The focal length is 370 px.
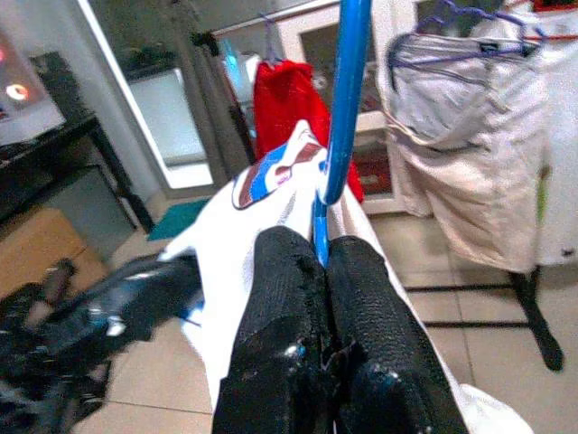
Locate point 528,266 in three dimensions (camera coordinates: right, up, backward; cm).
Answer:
(51.9, -11.1, -77.7)

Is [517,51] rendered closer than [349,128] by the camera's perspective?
No

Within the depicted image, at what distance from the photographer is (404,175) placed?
90.2 cm

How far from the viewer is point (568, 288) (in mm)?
978

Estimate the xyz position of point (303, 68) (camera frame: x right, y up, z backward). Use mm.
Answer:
(32, 293, -726)

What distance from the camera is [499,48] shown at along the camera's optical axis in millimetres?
615

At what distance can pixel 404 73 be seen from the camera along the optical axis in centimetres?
79.8

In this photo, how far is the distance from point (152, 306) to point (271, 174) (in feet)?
0.372

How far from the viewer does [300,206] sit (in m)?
0.111

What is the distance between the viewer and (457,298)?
40.76 inches

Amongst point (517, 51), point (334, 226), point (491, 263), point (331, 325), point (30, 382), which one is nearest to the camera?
point (331, 325)

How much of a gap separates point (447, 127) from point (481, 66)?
153mm

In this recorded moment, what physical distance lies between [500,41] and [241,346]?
72.8 centimetres

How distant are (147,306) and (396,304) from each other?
6.93 inches

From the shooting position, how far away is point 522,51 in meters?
0.585

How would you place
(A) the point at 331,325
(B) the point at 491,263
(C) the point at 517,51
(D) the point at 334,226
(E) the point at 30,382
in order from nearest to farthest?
1. (A) the point at 331,325
2. (D) the point at 334,226
3. (E) the point at 30,382
4. (C) the point at 517,51
5. (B) the point at 491,263

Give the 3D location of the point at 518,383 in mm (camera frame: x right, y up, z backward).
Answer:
(537, -392, -839)

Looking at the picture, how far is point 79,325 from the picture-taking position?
0.647 ft

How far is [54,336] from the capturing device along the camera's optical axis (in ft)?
0.645

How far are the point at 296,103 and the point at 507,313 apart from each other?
2.531ft

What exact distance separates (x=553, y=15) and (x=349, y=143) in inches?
30.23

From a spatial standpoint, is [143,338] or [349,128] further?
[143,338]

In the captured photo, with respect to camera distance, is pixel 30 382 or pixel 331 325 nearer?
pixel 331 325
